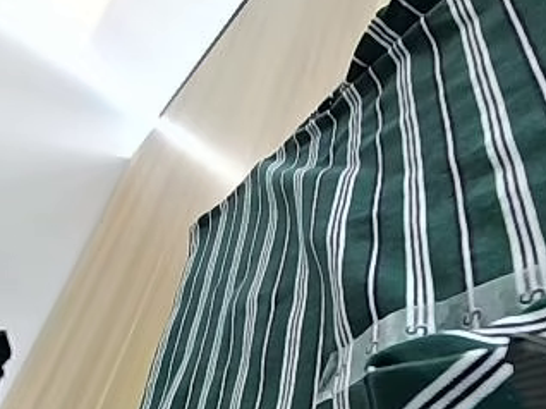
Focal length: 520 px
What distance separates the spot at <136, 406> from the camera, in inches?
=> Depth: 12.7 in.
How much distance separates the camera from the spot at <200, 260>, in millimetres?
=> It's 372 mm away.
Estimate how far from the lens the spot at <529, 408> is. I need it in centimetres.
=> 8.0 cm.
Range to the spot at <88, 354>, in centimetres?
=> Maybe 46.3 cm.
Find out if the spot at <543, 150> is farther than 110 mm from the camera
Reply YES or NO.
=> YES
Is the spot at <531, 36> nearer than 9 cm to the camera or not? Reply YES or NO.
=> NO
